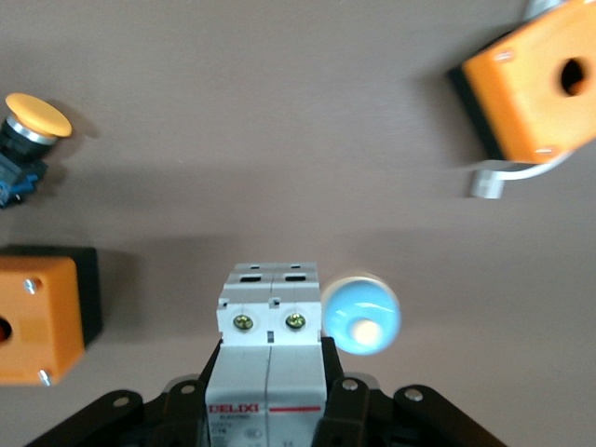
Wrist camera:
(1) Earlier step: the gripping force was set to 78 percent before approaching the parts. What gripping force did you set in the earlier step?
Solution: 78 percent
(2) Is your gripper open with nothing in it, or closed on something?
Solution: Your gripper appears closed on the white device between its black fingers.
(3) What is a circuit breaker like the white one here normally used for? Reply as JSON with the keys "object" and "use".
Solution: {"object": "circuit breaker", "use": "cutting off electrical power when there is an overload or short circuit"}
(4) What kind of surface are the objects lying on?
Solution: They are lying on a plain, smooth grey surface.
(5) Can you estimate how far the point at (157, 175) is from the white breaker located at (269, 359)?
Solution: 20.0 cm
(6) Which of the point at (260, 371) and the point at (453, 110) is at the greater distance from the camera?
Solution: the point at (453, 110)
